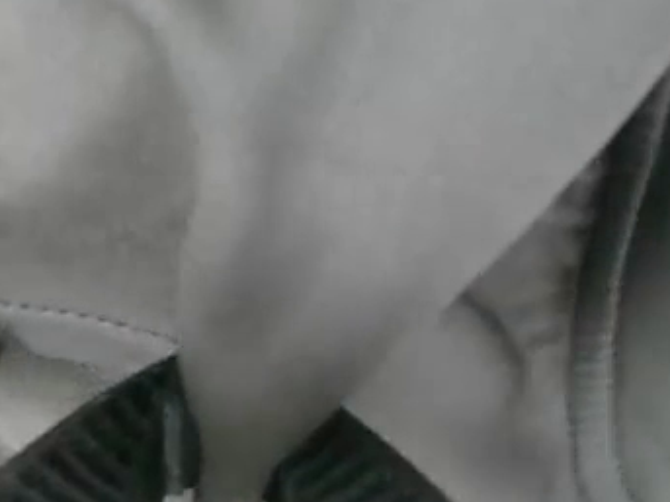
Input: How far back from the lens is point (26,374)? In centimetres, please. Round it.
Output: 15 cm
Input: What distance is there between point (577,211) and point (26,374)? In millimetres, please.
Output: 99 mm
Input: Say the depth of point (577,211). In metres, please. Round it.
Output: 0.14 m
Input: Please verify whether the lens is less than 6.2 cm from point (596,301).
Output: No
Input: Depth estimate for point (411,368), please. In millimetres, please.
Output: 152 mm
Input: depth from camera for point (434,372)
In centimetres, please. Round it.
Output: 15 cm
